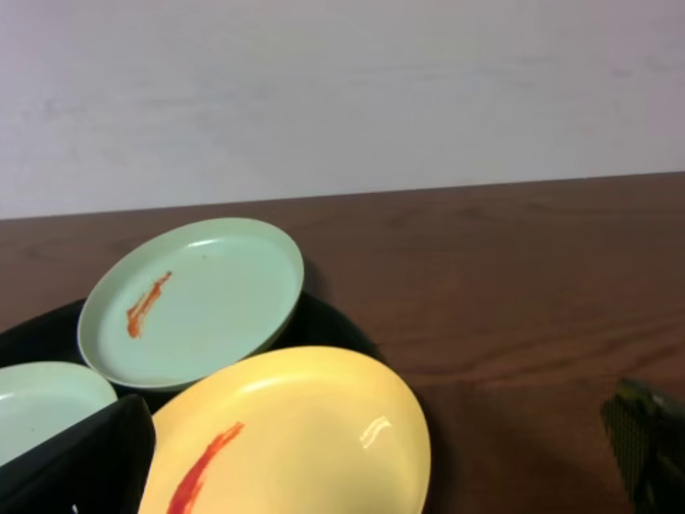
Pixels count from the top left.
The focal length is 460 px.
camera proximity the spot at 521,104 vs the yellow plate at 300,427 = yellow plate at 300,427
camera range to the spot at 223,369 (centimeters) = 30.5
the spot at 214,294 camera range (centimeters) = 39.9
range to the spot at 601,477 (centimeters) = 25.1
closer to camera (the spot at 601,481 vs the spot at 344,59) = spot at 601,481
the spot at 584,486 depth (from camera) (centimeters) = 24.8
